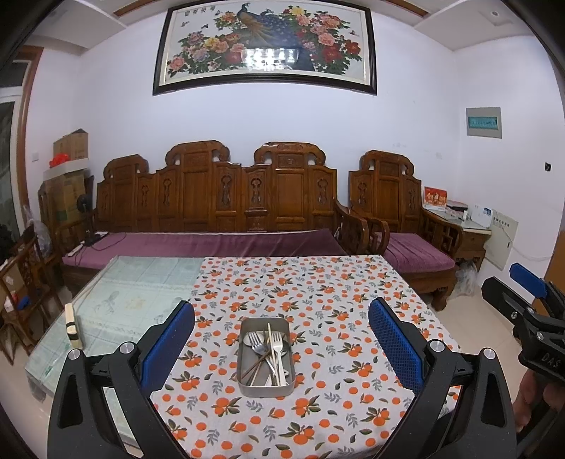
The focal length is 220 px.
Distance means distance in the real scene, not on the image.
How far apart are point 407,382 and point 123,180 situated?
6.715 feet

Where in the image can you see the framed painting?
[265,46]

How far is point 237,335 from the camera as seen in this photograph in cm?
54.4

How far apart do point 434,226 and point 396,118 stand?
0.94m

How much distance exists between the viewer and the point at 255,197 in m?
1.54

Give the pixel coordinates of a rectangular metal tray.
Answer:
(265, 386)

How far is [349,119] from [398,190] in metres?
0.70

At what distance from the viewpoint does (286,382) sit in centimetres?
40.5

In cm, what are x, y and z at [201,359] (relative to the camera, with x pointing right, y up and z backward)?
(-19.9, -29.4, -45.4)

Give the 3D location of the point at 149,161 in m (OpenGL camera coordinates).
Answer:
(-1.091, 0.647, -1.456)

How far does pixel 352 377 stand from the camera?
417 millimetres

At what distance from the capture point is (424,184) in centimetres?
158.8

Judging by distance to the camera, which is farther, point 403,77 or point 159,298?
point 403,77

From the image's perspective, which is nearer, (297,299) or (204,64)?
(297,299)

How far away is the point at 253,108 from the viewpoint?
54.34 inches

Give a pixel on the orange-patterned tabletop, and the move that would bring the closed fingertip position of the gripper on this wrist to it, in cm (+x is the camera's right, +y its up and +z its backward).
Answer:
[317, 300], offset (11.9, -16.5, -56.5)

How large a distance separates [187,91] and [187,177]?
0.71 m

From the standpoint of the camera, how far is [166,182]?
147.8 cm

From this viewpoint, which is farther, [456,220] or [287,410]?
[456,220]

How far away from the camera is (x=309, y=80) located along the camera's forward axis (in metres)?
1.30
